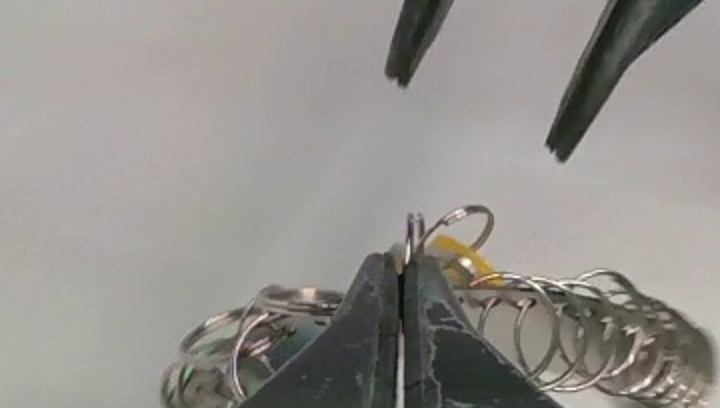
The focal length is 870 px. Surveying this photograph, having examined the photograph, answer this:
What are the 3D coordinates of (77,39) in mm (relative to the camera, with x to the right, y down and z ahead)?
(-206, -121, 640)

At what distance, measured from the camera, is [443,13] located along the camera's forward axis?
0.518ft

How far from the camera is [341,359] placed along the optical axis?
98 mm

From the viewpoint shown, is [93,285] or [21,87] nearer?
[93,285]

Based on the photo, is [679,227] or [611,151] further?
[611,151]

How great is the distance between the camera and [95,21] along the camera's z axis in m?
0.654

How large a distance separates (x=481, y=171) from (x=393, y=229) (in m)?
0.062

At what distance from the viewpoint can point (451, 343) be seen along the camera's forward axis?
103 mm

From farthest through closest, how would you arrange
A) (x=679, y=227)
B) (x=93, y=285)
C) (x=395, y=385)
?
(x=93, y=285), (x=679, y=227), (x=395, y=385)

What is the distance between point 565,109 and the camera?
15.4cm

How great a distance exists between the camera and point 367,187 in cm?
48.6

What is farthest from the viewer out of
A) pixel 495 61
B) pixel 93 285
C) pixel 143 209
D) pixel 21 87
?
pixel 21 87

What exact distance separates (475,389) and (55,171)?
19.44 inches

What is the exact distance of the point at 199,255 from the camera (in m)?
0.472

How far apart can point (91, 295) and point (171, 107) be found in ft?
0.497

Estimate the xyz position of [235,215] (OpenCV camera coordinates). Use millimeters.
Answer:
(-69, 6, 488)

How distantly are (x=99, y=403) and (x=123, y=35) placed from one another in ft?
1.026

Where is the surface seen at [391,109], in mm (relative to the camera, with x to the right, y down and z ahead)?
(20, -58, 529)

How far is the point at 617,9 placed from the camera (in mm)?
146

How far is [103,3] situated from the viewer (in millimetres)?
671

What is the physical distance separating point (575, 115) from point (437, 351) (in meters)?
0.069

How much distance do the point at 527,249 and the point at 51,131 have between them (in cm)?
32.0

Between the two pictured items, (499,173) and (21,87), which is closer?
(499,173)
